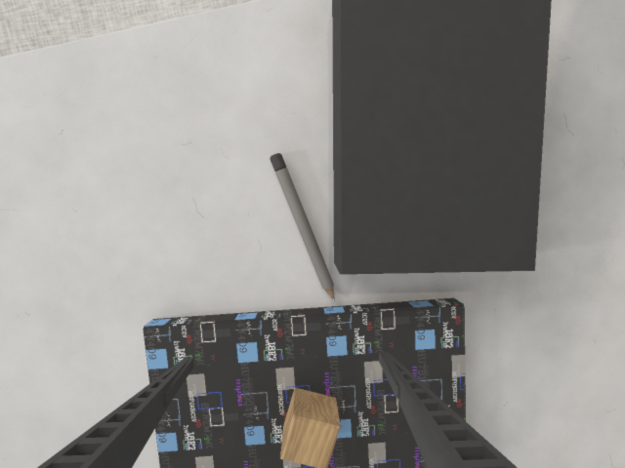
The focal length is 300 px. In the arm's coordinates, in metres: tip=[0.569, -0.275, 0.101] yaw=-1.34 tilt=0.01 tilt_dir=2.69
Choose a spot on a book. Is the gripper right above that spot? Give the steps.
Book: at (308, 357)
Spot straight below the gripper: (289, 336)
Offset right in the picture ≈ 0.011 m
Offset up in the picture ≈ -0.013 m
Picture right, in the arm's axes = (cos(yaw), sin(yaw)) = (cos(-1.34), sin(-1.34)) = (0.229, -0.973)
Picture up, in the arm's axes = (-sin(yaw), cos(yaw)) = (0.973, 0.229)
Move = offset right · picture right + offset up · picture up = 0.011 · (0.229, -0.973) + (-0.013) · (0.973, 0.229) = (-0.010, -0.014) m
Target = tip + move = (0.569, -0.275) + (-0.010, -0.014) = (0.559, -0.289) m
Distance to move = √((-0.010)² + (-0.014)²) = 0.017 m
Lined up (within 0.02 m)? 0.017 < 0.02, so yes
